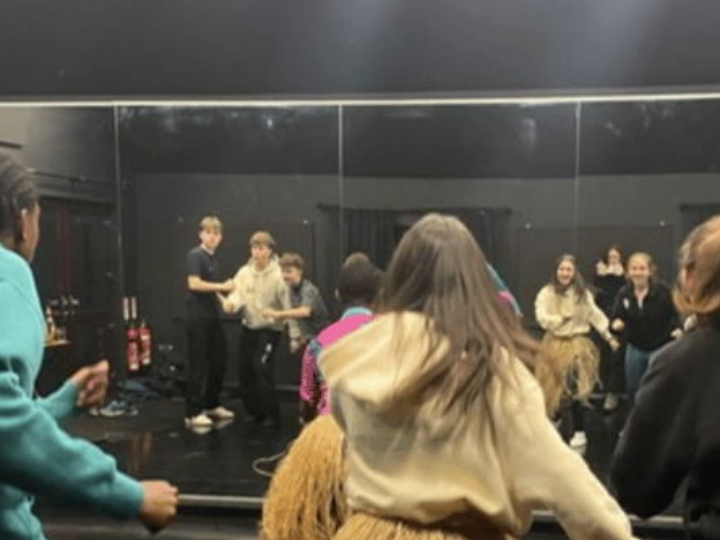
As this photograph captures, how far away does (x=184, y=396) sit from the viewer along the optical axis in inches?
221

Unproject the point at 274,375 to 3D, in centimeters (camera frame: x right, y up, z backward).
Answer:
(-56, -69, -558)

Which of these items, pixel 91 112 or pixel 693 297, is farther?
pixel 91 112

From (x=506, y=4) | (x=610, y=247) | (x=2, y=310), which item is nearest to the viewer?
(x=2, y=310)

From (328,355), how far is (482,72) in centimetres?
284

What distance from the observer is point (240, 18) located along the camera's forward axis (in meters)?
4.11

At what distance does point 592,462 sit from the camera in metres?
4.77

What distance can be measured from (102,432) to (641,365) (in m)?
3.38

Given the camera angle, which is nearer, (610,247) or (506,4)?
(506,4)

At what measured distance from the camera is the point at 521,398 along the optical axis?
142cm

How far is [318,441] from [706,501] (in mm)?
933

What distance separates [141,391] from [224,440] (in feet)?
2.25

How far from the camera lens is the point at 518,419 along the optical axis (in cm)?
141

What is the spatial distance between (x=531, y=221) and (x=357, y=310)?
7.22 feet

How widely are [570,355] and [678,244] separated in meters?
0.81

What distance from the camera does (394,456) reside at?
4.84 feet

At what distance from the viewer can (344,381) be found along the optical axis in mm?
1515

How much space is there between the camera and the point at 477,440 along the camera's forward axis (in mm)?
1428

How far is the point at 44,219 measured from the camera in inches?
211

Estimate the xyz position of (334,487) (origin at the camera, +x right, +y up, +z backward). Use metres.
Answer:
(-0.06, -0.54, -2.13)

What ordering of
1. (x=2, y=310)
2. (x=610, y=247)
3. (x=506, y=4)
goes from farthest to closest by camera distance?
1. (x=610, y=247)
2. (x=506, y=4)
3. (x=2, y=310)

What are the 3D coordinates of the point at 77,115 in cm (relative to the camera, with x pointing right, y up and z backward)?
(-154, 84, -460)

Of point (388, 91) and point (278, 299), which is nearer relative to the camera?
point (388, 91)
